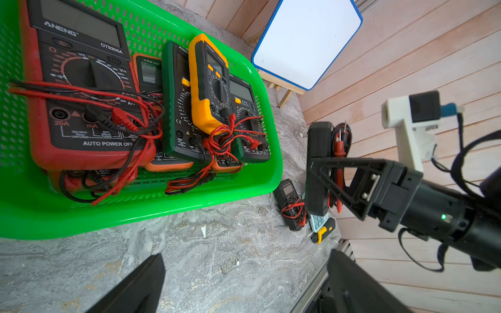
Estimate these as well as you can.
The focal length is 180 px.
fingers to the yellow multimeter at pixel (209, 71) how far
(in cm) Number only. 23.4
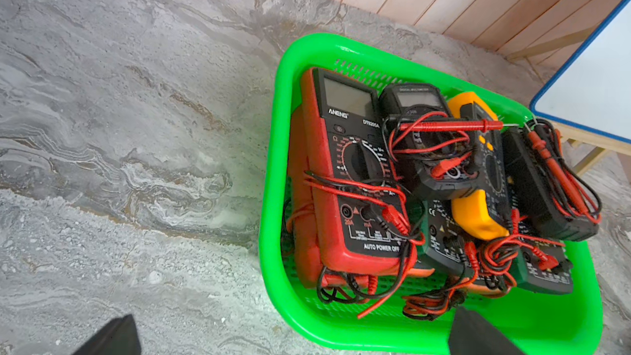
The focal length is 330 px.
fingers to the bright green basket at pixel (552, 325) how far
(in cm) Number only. 38.4
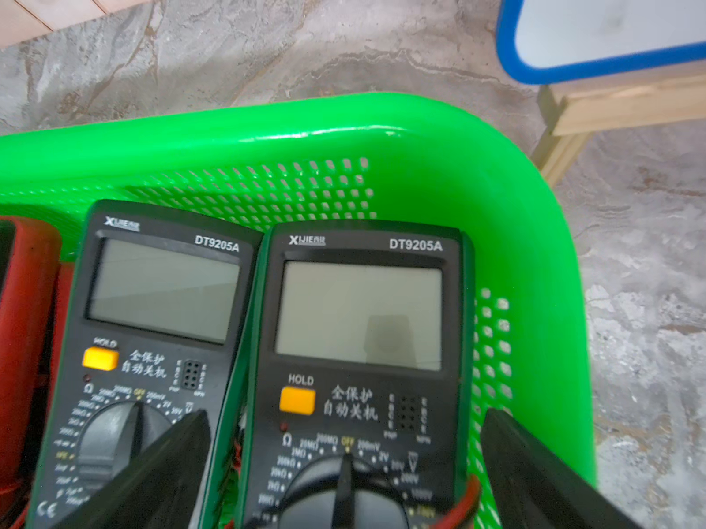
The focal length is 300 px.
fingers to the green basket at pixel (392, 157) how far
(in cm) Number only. 9.6
